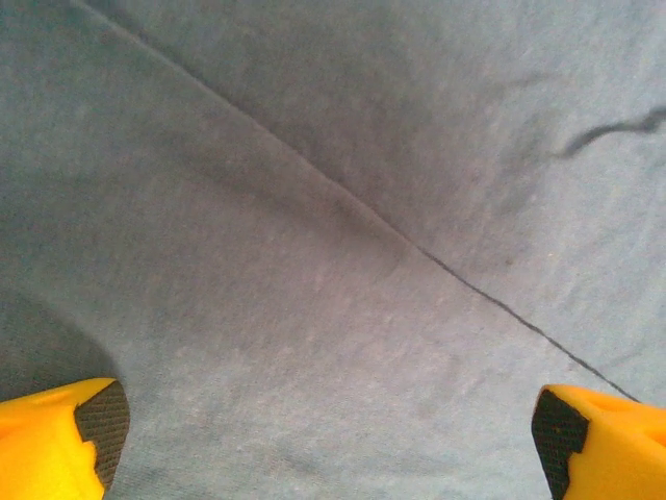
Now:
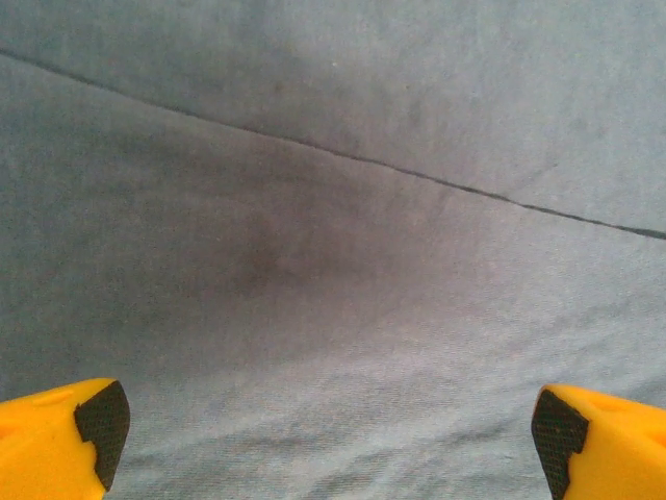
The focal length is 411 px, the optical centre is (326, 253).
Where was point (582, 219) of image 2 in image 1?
[633, 400]
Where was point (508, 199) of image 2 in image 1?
[597, 374]
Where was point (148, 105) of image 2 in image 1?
[418, 247]
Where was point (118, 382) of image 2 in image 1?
on the gripper
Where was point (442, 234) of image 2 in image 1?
hidden
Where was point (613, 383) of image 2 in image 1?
out of view
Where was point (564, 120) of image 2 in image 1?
[655, 324]
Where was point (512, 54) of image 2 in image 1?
[645, 267]
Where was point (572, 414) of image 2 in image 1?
on the gripper
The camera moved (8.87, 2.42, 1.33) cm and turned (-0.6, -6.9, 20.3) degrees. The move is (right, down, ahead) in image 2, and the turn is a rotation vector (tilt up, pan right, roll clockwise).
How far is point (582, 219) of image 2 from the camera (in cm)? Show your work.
Same point in image 1: (633, 400)
Lens distortion: small
Without the rotation = (633, 400) rotated by (0.6, 6.9, -20.3) degrees = (753, 274)
Disparity in x = 753 - 582 = 171 px
Pixels from centre = 753 - 326 = 427 px
Depth = (focal length × move right - pixels from centre × move ahead) / disparity = (411 × 8.87 - 427 × 1.33) / 171 = (3645.57 - 567.91) / 171 = 3077.66 / 171 = 18.0 cm
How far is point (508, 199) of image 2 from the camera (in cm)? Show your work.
Same point in image 1: (597, 374)
Lens distortion: small
Without the rotation = (597, 374) rotated by (0.6, 6.9, -20.3) degrees = (701, 261)
Disparity in x = 701 - 508 = 193 px
Pixels from centre = 701 - 326 = 375 px
Depth = (focal length × move right - pixels from centre × move ahead) / disparity = (411 × 8.87 - 375 × 1.33) / 193 = (3645.57 - 498.75) / 193 = 3146.82 / 193 = 16.3 cm
